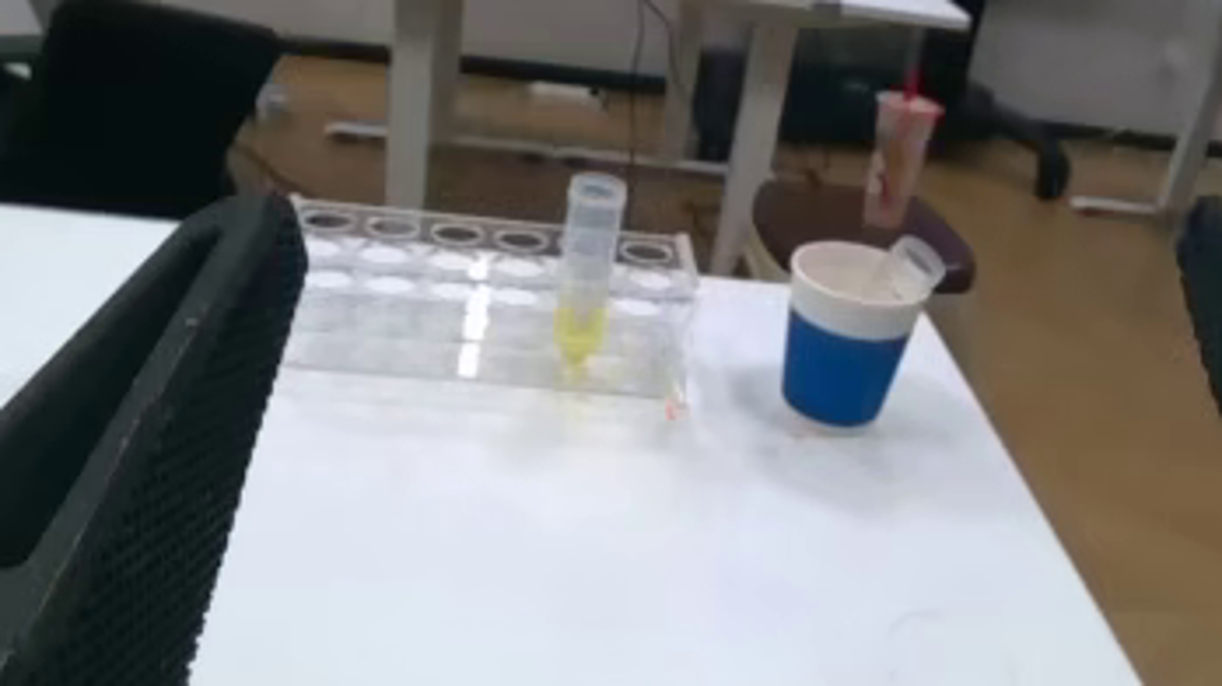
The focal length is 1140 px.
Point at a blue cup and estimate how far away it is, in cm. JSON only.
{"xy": [863, 288], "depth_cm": 66.2}
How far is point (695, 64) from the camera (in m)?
2.927
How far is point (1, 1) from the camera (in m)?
2.149
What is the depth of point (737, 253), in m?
2.038
